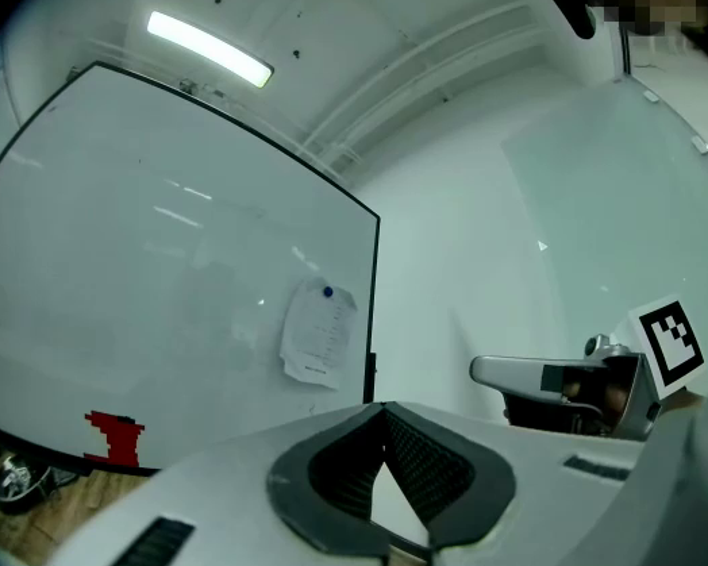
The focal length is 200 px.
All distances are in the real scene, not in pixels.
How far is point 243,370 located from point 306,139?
9.210ft

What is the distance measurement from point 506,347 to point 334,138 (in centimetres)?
271.3

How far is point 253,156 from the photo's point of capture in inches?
21.00

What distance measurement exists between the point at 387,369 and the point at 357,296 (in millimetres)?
630

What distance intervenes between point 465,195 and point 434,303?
2.319ft

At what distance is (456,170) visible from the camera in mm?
1217

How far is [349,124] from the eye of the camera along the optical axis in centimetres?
207.2

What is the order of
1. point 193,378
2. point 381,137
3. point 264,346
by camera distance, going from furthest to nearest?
point 381,137, point 264,346, point 193,378

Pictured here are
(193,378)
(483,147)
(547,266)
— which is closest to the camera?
(193,378)

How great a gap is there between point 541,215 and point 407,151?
1.39 metres

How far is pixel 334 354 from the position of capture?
0.58 metres

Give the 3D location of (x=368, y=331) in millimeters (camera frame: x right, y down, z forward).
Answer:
(48, 171, 699)

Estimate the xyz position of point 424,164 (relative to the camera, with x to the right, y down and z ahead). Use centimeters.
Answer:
(54.7, -97.4, 148.0)

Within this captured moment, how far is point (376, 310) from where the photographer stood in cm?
131.4

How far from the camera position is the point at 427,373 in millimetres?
923

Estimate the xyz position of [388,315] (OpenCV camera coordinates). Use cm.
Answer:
(21.1, 19.9, 122.8)

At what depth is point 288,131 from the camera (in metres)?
2.24

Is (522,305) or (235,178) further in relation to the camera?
(522,305)

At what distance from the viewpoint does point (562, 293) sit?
0.58 metres

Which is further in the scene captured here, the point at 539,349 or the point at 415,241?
the point at 415,241

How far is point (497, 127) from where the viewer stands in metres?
1.04

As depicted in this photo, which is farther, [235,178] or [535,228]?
[535,228]

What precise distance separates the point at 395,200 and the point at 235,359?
1.55 m
